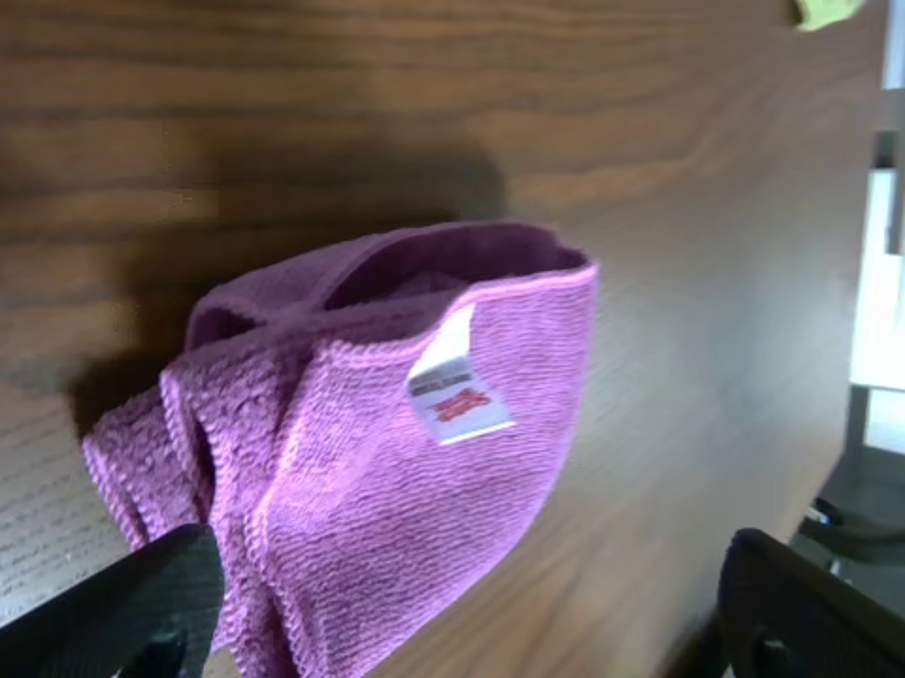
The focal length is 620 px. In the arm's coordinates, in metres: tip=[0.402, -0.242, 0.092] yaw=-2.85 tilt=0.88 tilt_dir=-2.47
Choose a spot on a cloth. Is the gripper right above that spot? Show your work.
Cloth: pixel (274, 449)
Where the gripper would land: (272, 467)
Offset right in the picture ≈ 0.001 m
Offset up in the picture ≈ 0.004 m
Picture right, in the arm's axes = (cos(yaw), sin(yaw)) = (cos(-2.85), sin(-2.85)) = (-0.958, -0.287)
Picture up, in the arm's axes = (-sin(yaw), cos(yaw)) = (0.287, -0.958)
Move = offset right × picture right + offset up × picture up = 0.001 × (-0.958, -0.287) + 0.004 × (0.287, -0.958) = (0.000, -0.004) m
New position = tip + move = (0.402, -0.242) + (0.000, -0.004) = (0.402, -0.246) m
Length of the move = √(0.000² + (-0.004)²) = 0.004 m
Lined up (within 0.02 m)? 0.004 < 0.02, so yes
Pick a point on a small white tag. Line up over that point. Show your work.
Small white tag: pixel (462, 411)
Where the gripper would land: (272, 467)
Offset right in the picture ≈ 0.041 m
Offset up in the picture ≈ 0.008 m
Picture right, in the arm's axes = (cos(yaw), sin(yaw)) = (cos(-2.85), sin(-2.85)) = (-0.958, -0.287)
Picture up, in the arm's axes = (-sin(yaw), cos(yaw)) = (0.287, -0.958)
Move = offset right × picture right + offset up × picture up = 0.041 × (-0.958, -0.287) + 0.008 × (0.287, -0.958) = (-0.037, -0.019) m
New position = tip + move = (0.402, -0.242) + (-0.037, -0.019) = (0.365, -0.261) m
Length of the move = √((-0.037)² + (-0.019)²) = 0.042 m
Lined up before moving (within 0.02 m)? 0.042 ≥ 0.02, so no
